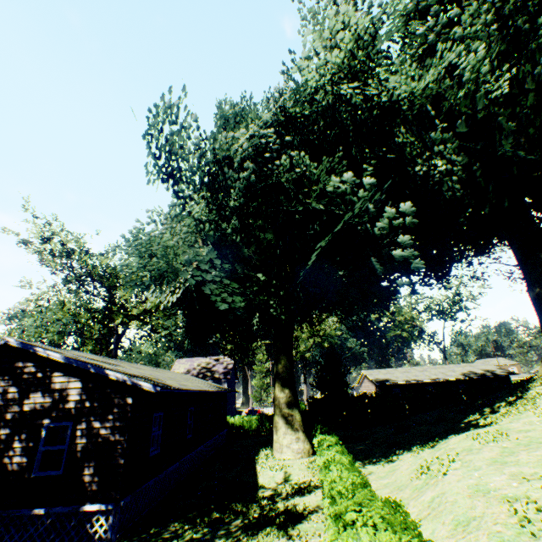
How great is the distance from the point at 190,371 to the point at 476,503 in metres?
48.3

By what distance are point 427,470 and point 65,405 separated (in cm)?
1357

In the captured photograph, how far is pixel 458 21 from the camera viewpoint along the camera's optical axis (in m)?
19.1

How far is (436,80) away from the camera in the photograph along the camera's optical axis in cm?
1639

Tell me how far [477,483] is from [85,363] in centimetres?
1341

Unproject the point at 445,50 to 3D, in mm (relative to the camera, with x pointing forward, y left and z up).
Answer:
(18125, -11640, 14755)

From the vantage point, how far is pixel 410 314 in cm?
5588

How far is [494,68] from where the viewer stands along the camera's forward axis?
39.0 feet

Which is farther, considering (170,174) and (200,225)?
(200,225)

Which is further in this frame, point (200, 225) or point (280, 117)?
point (200, 225)

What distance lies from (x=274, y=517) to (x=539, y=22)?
2063 cm

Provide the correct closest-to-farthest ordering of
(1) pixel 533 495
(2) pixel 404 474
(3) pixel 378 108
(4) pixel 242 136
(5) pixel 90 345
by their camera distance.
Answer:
(1) pixel 533 495 < (2) pixel 404 474 < (3) pixel 378 108 < (4) pixel 242 136 < (5) pixel 90 345

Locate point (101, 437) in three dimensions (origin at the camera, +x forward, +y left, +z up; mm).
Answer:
(9727, 6094, -5973)

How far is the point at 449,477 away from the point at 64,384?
46.0 ft

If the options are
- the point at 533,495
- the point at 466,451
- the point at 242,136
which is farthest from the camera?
the point at 242,136

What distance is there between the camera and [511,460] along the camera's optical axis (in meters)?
8.62

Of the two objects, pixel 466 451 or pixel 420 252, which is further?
pixel 420 252

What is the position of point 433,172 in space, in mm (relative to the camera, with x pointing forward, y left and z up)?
(14133, -8458, 5145)

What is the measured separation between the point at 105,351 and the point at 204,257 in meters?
23.2

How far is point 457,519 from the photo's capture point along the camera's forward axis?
22.2 ft

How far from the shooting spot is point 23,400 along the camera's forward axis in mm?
10297

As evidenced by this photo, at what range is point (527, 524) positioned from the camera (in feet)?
19.1

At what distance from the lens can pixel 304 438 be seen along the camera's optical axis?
1666 centimetres
